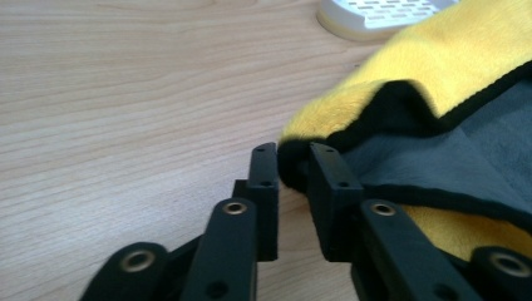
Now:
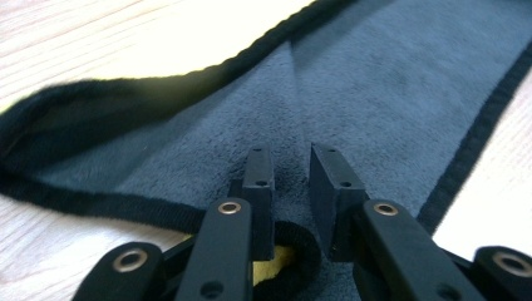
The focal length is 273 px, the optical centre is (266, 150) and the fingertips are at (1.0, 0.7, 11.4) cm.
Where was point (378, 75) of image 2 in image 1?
[507, 162]
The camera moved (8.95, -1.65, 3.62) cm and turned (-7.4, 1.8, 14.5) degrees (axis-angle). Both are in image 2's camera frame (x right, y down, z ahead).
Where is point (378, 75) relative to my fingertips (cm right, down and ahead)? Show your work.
Same point in image 1: (507, 162)
Lens distortion: small
Corrected for the turn = (507, 162) rotated by (7.4, -1.8, -14.5) degrees = (487, 68)
Disparity in x = 487 - 378 = 109 px
Pixels from centre = 487 - 266 = 221 px
Depth = (focal length · move right - pixels from centre · move ahead) / disparity = (273 · 8.95 - 221 · 3.62) / 109 = (2443.35 - 800.02) / 109 = 1643.33 / 109 = 15.1 cm
Right of the camera = (x - centre x) · depth / focal length = (378 - 266) · 15.1 / 273 = 6.2 cm
Down from the camera = (y - centre y) · depth / focal length = (75 - 150) · 15.1 / 273 = -4.1 cm
From the fingertips = (right, down, depth) - fingertips = (6.2, -4.1, 15.1) - (1.0, 0.7, 11.4) = (5.2, -4.8, 3.7) cm
Between the fingers? no
